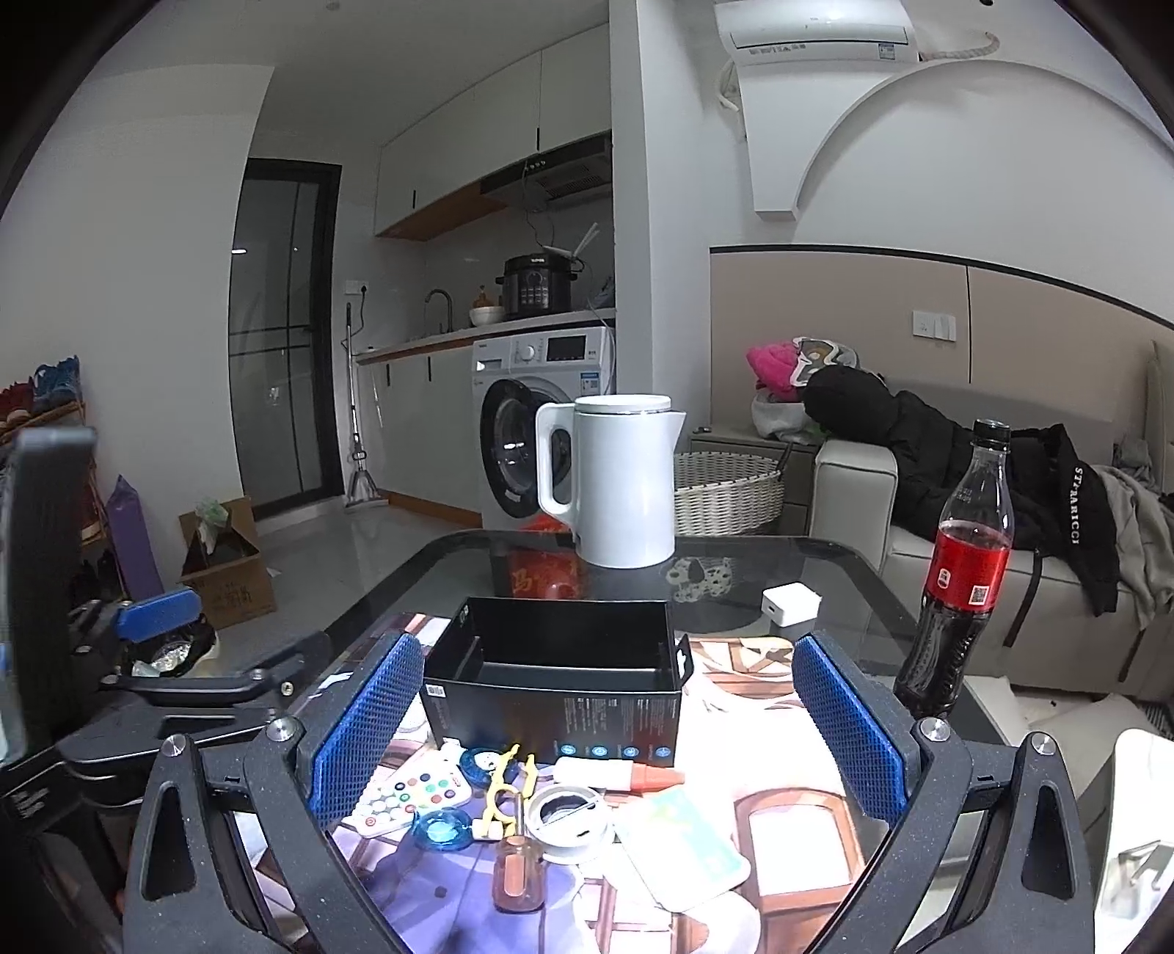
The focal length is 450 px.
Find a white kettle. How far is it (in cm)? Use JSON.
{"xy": [624, 481], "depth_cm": 58.3}
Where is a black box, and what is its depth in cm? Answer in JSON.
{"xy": [558, 678], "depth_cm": 37.5}
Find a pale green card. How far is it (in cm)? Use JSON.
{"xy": [685, 843], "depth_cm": 20.2}
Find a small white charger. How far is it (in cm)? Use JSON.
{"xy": [789, 605], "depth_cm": 45.3}
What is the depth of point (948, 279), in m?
1.115
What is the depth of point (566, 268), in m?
1.576
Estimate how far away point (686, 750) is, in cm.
29.3
